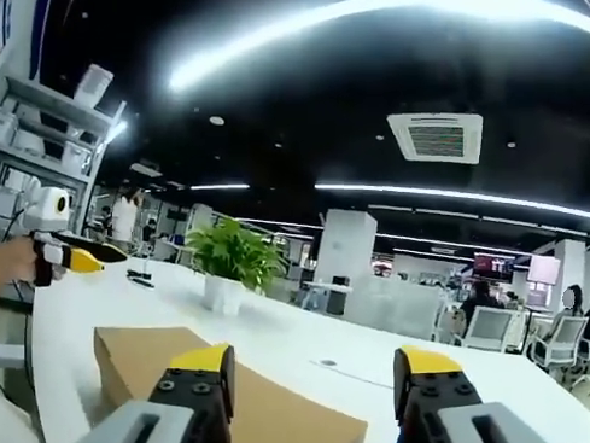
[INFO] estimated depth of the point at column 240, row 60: 206 cm
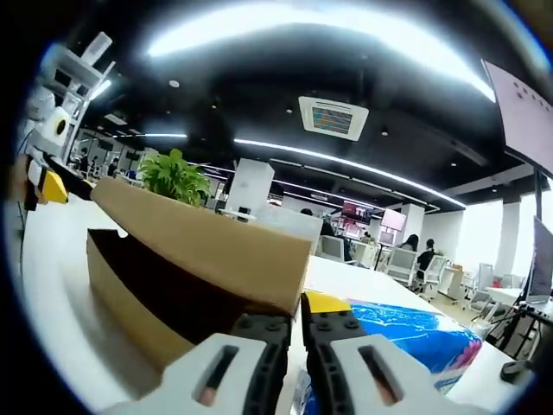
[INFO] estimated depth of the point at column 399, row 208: 503 cm
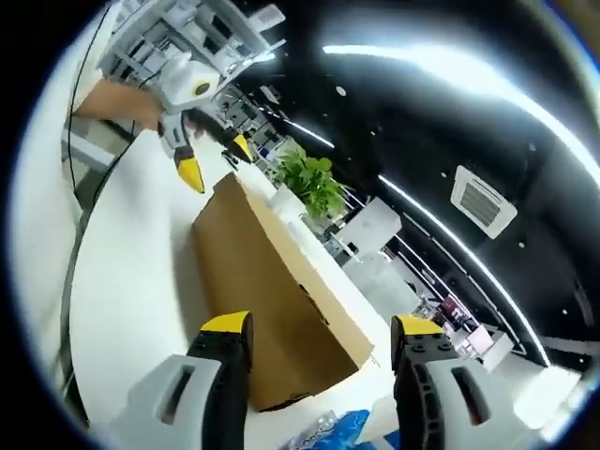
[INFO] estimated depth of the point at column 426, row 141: 221 cm
